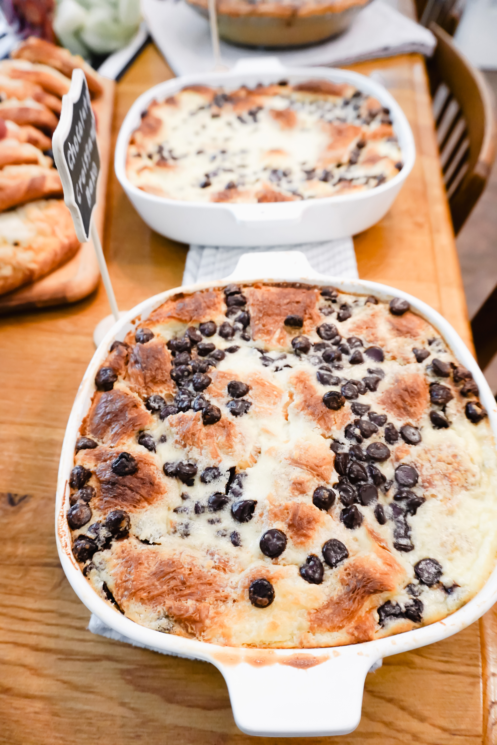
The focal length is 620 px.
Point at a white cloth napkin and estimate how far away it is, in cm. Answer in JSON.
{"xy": [229, 260], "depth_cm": 52.2}
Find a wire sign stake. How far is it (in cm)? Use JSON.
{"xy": [81, 169], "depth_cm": 39.1}
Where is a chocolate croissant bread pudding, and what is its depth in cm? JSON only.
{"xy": [262, 144], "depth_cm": 58.0}
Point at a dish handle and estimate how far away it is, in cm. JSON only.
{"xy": [296, 691], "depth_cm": 30.0}
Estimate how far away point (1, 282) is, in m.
0.482
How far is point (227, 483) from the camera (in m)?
0.366
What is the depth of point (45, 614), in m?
0.371
